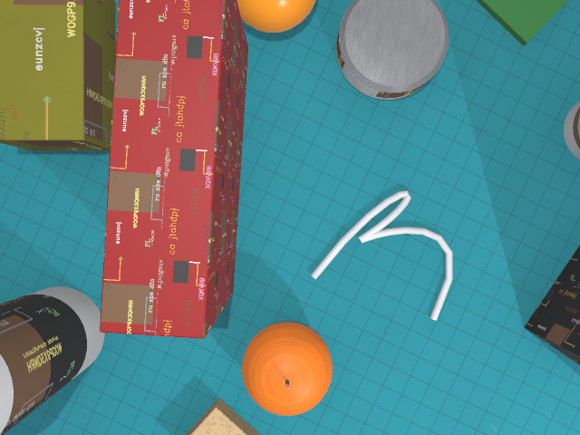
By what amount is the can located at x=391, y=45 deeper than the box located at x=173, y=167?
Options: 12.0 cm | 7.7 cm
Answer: 12.0 cm
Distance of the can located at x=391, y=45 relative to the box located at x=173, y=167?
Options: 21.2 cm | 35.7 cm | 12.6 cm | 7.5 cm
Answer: 21.2 cm
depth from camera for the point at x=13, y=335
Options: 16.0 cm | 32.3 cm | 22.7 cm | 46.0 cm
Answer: 32.3 cm
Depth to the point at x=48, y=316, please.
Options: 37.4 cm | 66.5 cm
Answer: 37.4 cm
